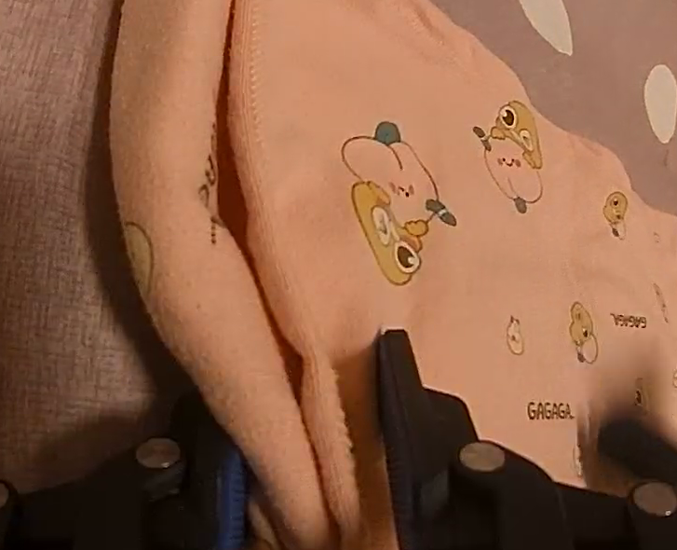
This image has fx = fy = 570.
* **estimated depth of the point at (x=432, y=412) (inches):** 3.8
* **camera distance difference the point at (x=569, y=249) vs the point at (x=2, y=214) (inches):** 5.2
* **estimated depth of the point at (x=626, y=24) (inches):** 14.7
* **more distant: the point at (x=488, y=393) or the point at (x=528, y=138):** point at (x=528, y=138)
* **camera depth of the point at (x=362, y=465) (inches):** 4.1
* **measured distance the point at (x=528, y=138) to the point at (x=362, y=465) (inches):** 6.4
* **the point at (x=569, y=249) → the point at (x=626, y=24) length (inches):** 10.6
